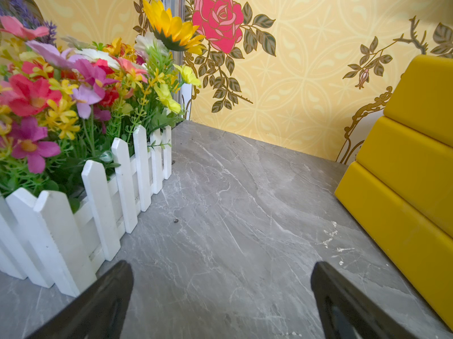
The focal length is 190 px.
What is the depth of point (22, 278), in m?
0.183
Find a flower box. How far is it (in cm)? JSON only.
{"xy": [50, 245], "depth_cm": 13.5}
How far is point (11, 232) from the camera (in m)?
0.139
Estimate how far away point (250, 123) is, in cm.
53.1
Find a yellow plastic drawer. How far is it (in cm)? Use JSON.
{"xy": [441, 279], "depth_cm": 20.5}
